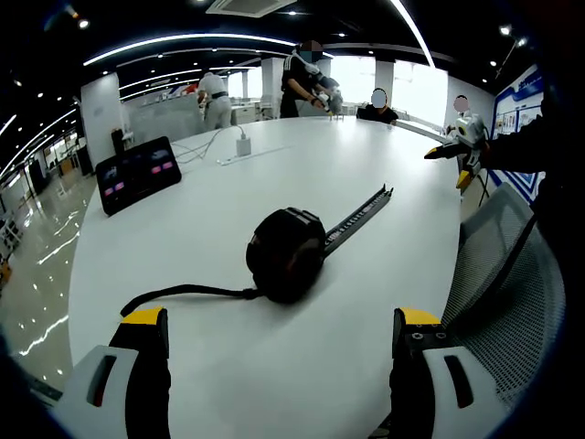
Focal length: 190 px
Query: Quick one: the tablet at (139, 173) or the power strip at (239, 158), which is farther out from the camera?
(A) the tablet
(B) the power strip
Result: (B)
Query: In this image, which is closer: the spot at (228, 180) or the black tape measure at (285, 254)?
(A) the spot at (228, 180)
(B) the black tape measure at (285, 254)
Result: (B)
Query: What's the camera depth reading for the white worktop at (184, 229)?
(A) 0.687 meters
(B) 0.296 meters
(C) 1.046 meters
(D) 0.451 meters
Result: (B)
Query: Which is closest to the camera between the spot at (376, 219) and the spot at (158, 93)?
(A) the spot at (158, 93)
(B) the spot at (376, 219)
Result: (B)
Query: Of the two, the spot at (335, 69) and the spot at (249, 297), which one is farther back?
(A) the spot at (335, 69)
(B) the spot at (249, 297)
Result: (A)
